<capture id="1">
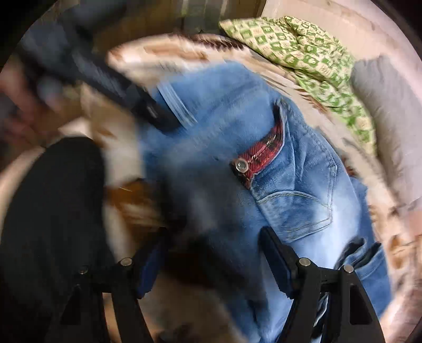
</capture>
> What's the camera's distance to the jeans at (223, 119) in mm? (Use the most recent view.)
119 mm
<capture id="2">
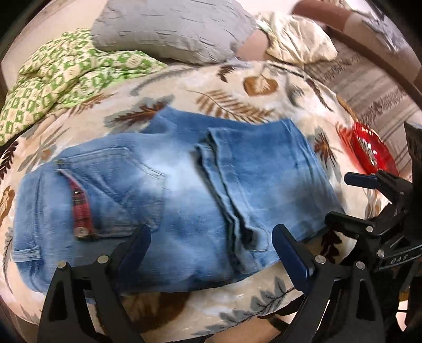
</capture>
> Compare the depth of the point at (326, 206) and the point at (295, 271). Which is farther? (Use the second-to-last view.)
the point at (326, 206)
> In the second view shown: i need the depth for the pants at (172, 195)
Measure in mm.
168 mm
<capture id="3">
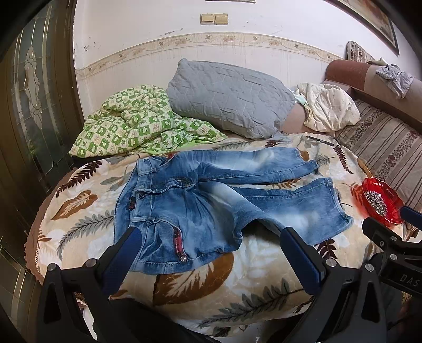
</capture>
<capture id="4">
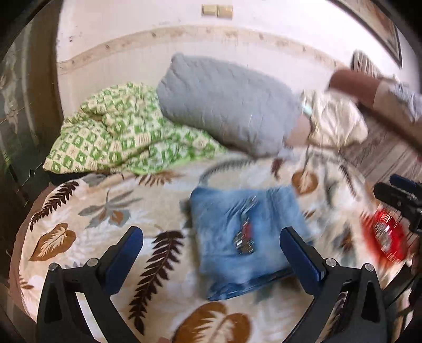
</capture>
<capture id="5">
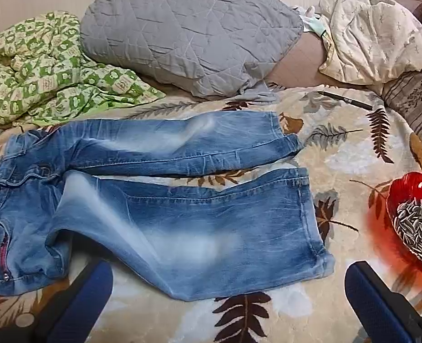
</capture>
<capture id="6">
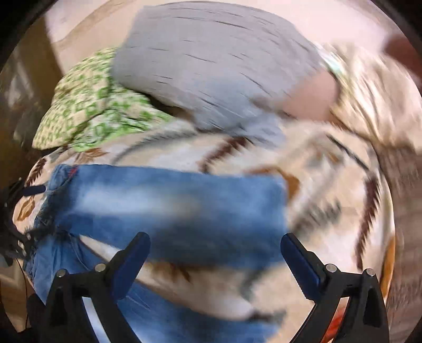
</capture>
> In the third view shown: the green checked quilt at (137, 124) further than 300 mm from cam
yes
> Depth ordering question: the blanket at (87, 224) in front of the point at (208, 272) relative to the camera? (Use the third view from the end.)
no
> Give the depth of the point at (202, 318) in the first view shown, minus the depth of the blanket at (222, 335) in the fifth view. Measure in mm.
-138 mm
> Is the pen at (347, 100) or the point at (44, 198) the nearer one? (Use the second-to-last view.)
the point at (44, 198)
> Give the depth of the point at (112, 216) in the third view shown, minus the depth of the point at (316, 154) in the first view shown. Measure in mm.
193 mm
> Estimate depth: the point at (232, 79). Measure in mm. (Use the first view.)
138 mm
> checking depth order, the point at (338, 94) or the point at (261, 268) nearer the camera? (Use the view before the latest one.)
the point at (261, 268)
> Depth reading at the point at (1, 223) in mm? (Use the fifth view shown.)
298 mm
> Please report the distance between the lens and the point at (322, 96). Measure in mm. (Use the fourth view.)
635 mm
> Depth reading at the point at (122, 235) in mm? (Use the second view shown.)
116 mm
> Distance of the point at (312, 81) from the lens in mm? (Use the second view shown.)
462 mm
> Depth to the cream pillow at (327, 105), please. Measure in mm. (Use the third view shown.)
644 mm
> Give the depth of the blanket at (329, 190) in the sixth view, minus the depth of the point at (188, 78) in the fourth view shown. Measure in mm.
-296 mm
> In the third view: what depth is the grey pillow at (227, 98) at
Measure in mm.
620 mm
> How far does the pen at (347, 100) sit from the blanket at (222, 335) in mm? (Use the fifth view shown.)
646 mm
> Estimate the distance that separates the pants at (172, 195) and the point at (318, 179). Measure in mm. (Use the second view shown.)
194 mm
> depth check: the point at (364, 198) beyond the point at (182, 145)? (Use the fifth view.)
no
